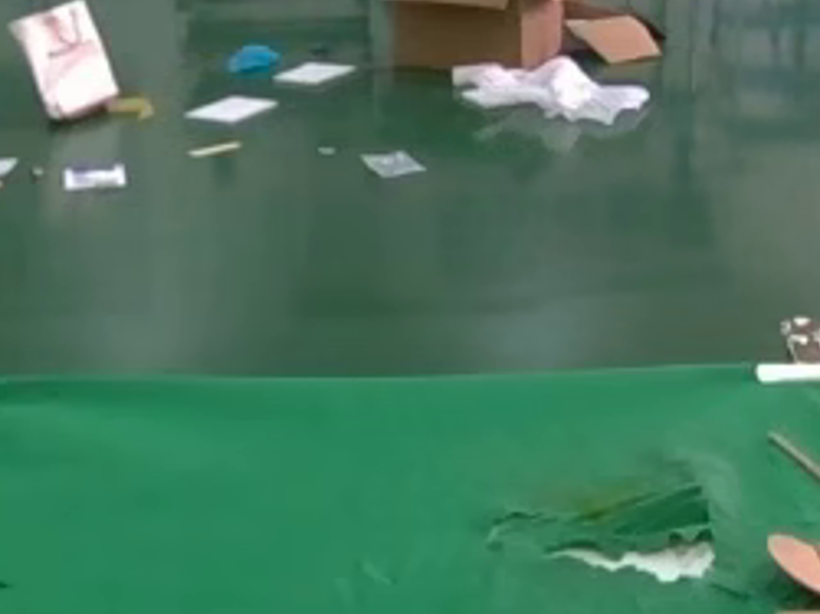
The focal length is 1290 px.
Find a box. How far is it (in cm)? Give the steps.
Location: (460, 11)
Opposite edges: (392, 11), (562, 7)
Size in the image = √((562 - 392)² + (11 - 7)²) = 170 px
Real size ≈ 62.0 cm
Depth = focal length × real size / size in the image = 1290 × 62.0 / 170 = 470.5 cm
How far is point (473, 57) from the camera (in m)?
4.619
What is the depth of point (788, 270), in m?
2.977
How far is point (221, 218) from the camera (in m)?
3.373
